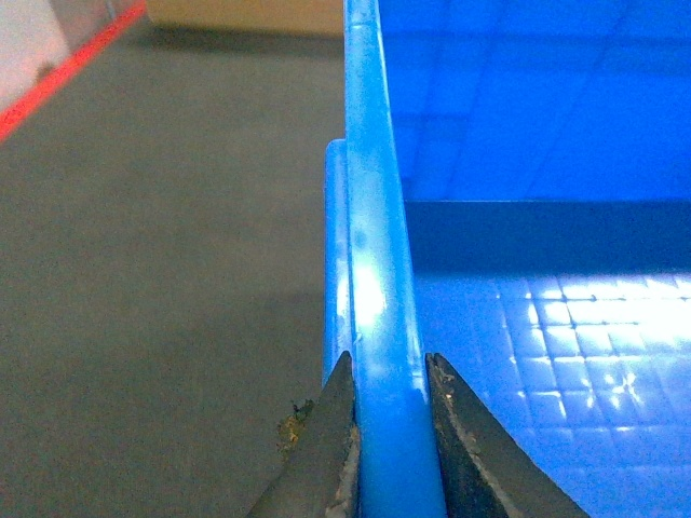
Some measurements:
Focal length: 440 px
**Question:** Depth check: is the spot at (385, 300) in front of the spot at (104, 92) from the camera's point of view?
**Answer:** yes

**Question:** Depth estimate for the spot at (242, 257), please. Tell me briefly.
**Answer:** Looks like 44.3cm.

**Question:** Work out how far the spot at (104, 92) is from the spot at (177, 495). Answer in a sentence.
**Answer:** It's about 63.1cm.

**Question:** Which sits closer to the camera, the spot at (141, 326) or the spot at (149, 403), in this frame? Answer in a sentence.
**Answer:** The spot at (149, 403) is closer to the camera.

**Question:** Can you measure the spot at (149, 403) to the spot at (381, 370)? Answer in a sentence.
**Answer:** It's about 30.0cm.

